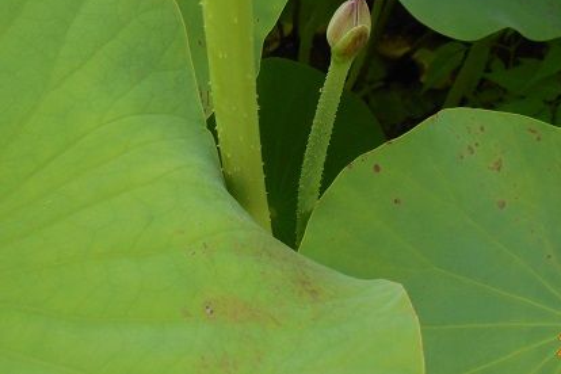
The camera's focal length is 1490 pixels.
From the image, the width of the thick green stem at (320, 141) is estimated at 0.5 inches.
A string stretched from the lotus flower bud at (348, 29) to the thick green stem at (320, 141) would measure 4.1 inches.
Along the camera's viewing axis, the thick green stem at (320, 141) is 38.7 inches out.
